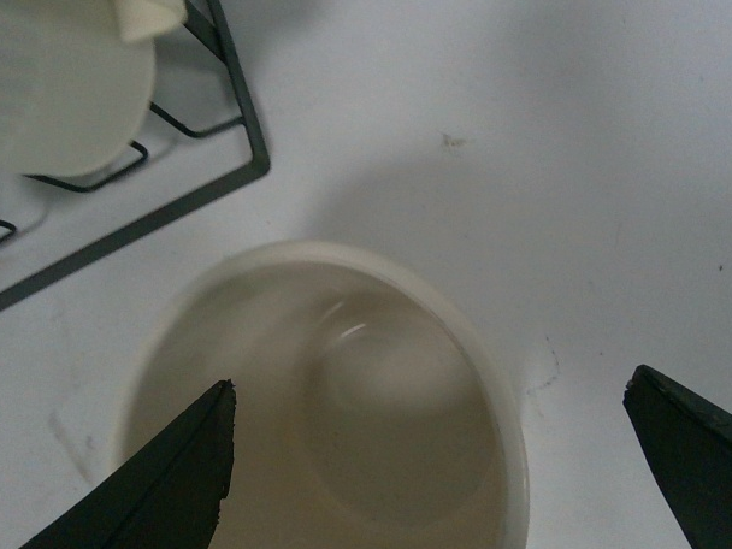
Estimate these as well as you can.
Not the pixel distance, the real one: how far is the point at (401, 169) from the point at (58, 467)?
21.0 cm.
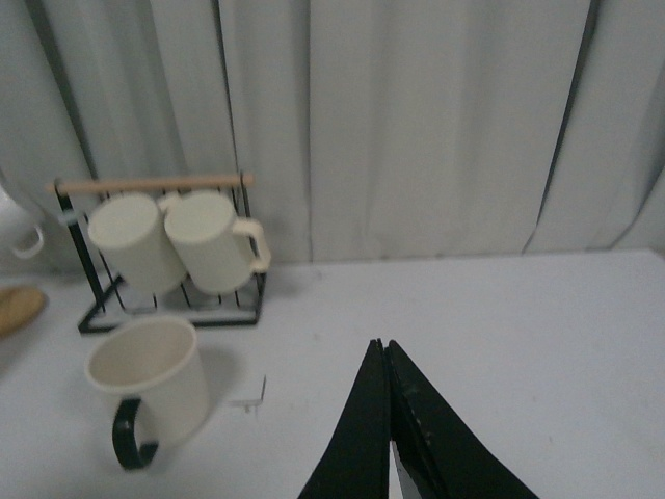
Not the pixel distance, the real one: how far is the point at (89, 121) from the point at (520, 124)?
54.2 cm.
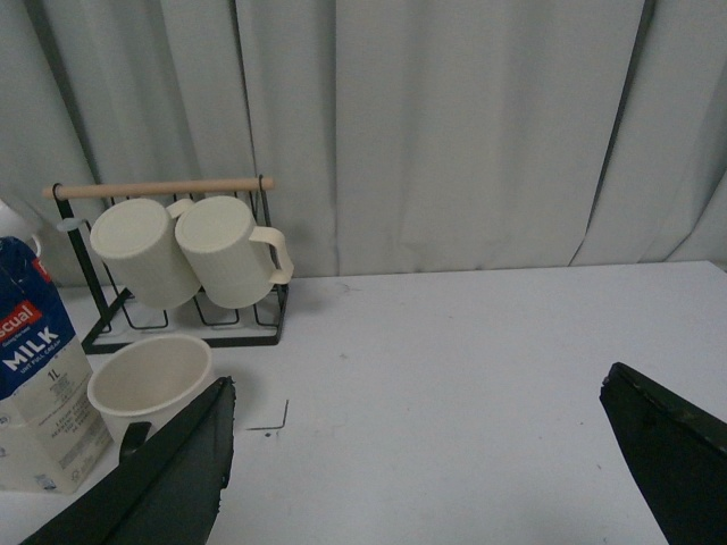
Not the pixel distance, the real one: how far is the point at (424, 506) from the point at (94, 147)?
52.4 cm.
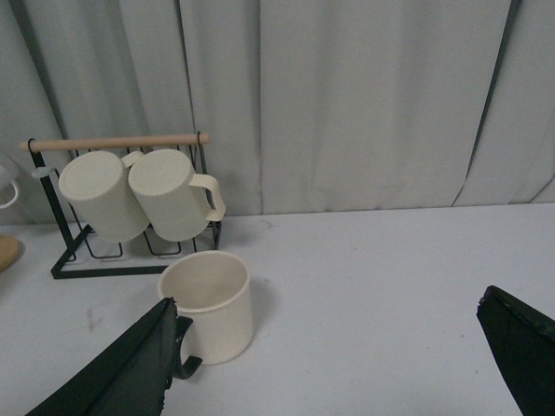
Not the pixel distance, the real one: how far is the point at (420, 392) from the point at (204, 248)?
34.3 cm.
